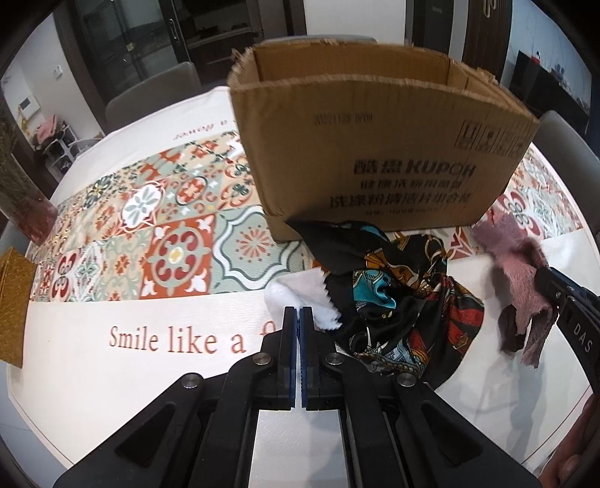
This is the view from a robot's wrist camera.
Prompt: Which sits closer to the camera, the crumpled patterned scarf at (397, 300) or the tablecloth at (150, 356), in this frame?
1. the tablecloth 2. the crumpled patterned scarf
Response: 2

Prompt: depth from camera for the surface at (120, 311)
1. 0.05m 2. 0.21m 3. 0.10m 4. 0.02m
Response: 2

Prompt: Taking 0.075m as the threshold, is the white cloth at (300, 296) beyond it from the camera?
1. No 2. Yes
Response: 2

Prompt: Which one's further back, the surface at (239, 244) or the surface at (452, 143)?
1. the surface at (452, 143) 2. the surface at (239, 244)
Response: 2

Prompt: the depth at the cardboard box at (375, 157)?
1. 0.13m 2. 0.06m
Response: 1

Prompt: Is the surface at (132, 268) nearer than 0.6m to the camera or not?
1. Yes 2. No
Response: 1

